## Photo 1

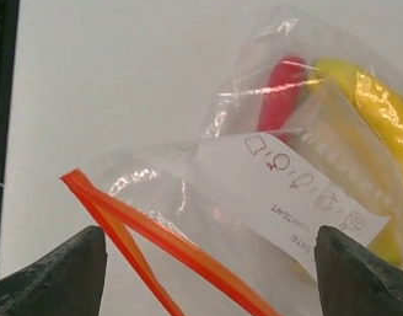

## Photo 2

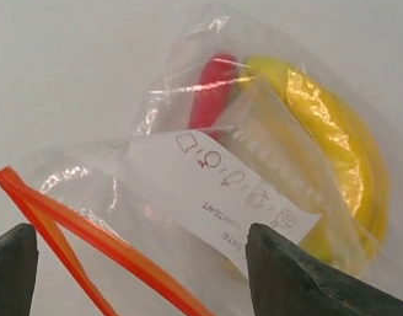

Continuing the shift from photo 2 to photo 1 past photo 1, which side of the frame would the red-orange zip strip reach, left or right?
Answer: Right.
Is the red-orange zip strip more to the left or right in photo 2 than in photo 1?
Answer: Left.
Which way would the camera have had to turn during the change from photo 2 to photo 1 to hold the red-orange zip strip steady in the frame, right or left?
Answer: Right.
